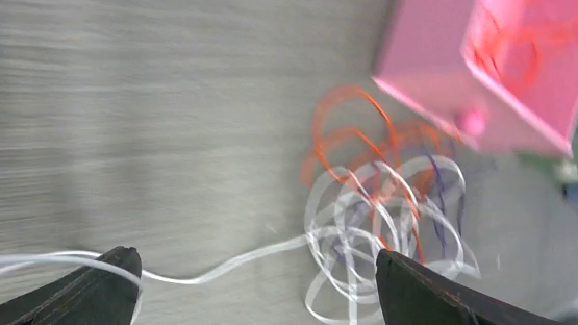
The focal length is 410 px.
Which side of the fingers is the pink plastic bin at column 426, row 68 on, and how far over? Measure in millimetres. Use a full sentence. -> For the fingers to line up with the pink plastic bin at column 426, row 68, the hand should shift 104 millimetres right.
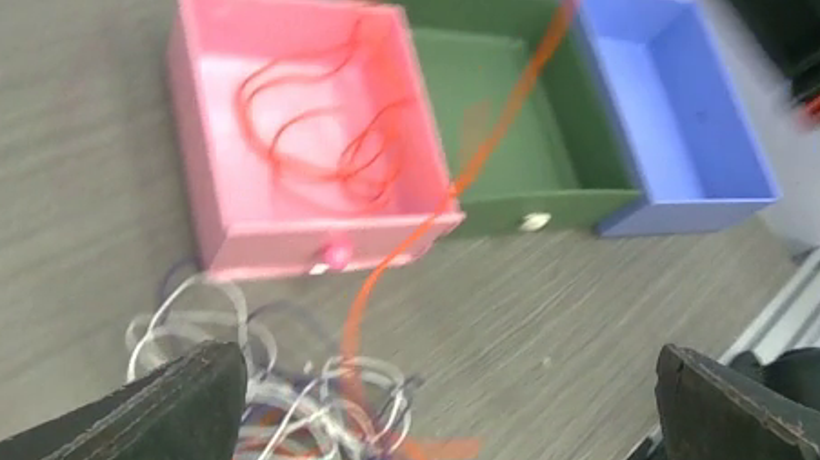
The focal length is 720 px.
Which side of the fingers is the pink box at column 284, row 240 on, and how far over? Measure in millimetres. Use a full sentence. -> For the fingers to line up with the pink box at column 284, row 240, the hand should shift 99 millimetres left.
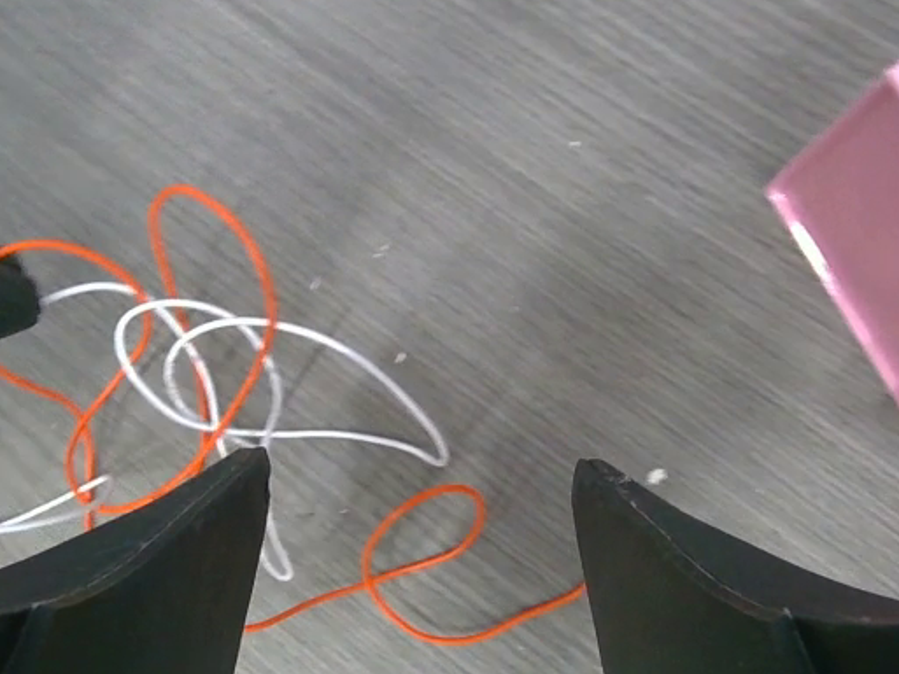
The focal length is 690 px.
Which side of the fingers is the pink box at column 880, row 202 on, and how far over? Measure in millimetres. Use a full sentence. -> For the fingers to line up with the pink box at column 880, row 202, the hand should shift 92 millimetres right.
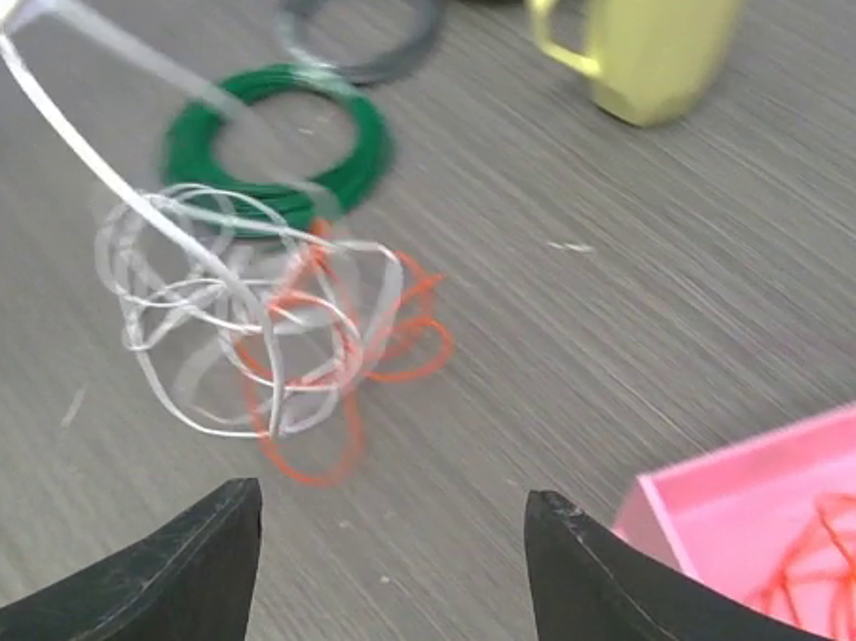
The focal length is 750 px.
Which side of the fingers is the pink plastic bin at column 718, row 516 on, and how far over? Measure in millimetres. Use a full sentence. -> For the fingers to line up with the pink plastic bin at column 718, row 516, the hand should shift 149 millimetres right.
